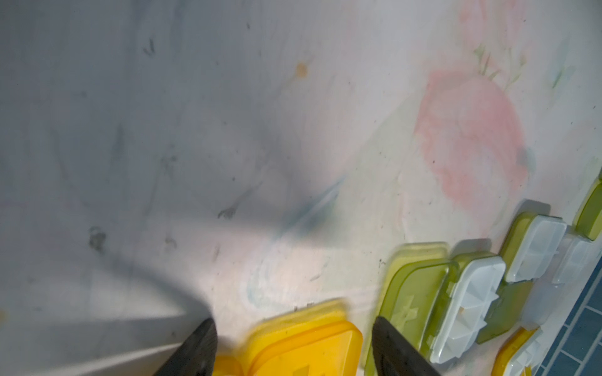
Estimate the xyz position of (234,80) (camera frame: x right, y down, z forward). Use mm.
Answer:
(-21, -39, 73)

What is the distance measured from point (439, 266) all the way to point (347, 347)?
8.8 cm

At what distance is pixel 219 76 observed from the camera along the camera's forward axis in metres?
0.071

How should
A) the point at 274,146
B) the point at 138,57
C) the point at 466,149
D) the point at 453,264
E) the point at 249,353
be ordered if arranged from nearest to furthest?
1. the point at 138,57
2. the point at 274,146
3. the point at 249,353
4. the point at 466,149
5. the point at 453,264

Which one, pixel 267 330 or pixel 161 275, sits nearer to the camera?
pixel 161 275

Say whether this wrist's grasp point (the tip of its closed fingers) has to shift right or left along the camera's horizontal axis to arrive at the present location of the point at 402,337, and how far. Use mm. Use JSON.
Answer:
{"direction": "right", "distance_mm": 40}

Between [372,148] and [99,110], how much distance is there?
0.347ft

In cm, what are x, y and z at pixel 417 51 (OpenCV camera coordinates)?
(6.0, -6.8, 10.2)

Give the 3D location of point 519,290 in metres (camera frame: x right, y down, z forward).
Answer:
(0.270, 0.099, 0.251)

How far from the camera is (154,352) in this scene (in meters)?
0.087

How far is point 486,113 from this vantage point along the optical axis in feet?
0.460

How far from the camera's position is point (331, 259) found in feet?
0.380

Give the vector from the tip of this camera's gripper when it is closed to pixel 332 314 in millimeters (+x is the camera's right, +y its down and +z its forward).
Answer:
(23, 15, 34)

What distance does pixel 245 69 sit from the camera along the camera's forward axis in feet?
0.241

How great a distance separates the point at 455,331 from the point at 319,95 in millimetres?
217

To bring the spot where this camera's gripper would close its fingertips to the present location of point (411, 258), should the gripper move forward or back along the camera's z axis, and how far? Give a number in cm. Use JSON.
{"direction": "forward", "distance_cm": 5.5}

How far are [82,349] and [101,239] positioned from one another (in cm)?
4.1

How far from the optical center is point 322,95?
0.088m

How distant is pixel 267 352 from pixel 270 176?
8.8 centimetres

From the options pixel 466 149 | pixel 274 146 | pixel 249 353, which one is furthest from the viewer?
pixel 466 149

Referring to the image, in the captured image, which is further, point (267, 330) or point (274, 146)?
point (267, 330)

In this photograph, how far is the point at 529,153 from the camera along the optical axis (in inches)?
7.13

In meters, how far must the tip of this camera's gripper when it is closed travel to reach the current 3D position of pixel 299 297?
0.019

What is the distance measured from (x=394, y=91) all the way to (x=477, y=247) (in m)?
0.171

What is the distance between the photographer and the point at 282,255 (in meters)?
0.101

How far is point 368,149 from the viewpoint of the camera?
0.106 metres

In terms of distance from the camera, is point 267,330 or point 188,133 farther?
point 267,330
